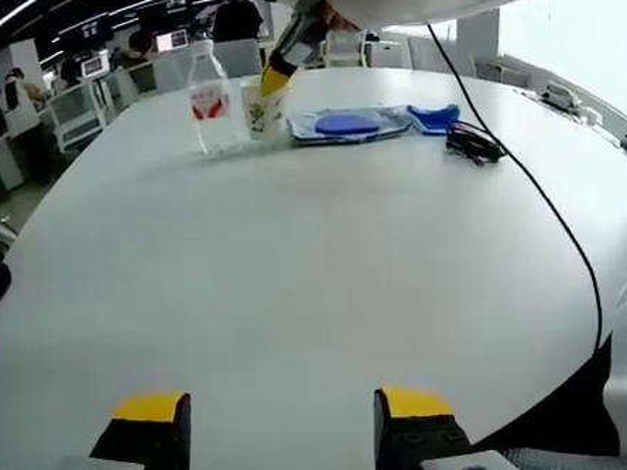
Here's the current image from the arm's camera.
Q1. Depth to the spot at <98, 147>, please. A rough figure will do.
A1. Approx. 0.54 meters

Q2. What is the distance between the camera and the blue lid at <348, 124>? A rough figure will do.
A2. Approx. 0.46 meters

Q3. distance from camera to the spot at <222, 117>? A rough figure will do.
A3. Approx. 0.38 meters

